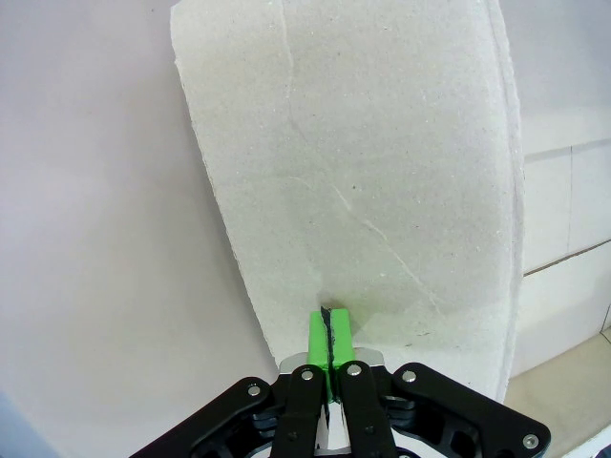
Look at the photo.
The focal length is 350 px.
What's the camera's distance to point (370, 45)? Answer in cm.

11.0 cm

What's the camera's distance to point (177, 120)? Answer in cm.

17.8 cm

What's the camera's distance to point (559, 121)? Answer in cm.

18.6 cm

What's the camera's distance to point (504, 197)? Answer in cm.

12.3 cm

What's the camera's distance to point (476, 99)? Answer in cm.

11.1 cm

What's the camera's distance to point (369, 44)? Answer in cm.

11.0 cm

